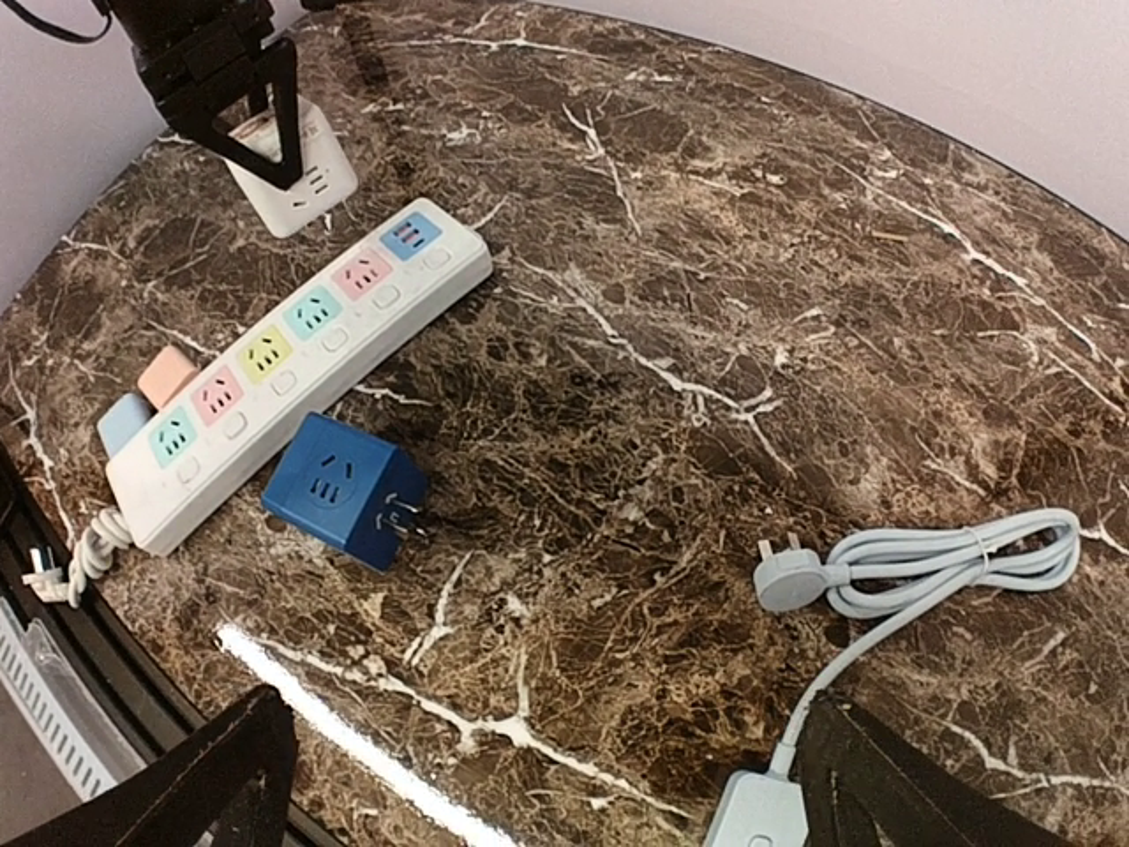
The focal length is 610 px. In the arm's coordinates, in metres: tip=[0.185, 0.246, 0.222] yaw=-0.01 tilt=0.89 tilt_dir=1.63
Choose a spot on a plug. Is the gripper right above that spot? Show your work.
Plug: pixel (789, 581)
Where the gripper would land: (585, 706)
Error right in the image ≈ 0.102 m
Error up in the image ≈ 0.055 m
Image right, in the arm's axes = (cos(yaw), sin(yaw)) = (cos(-0.01), sin(-0.01)) = (1.000, -0.010)
Image up, in the arm's axes = (-sin(yaw), cos(yaw)) = (0.010, 1.000)
Move = error right · image right + error up · image up = 0.102 · (1.000, -0.010) + 0.055 · (0.010, 1.000) = (0.103, 0.054) m
Target = tip + move = (0.185, 0.246) + (0.103, 0.054) = (0.288, 0.300) m
Distance to move = √(0.103² + 0.054²) = 0.116 m
Lined up (within 0.02 m)? 0.116 ≥ 0.02, so no
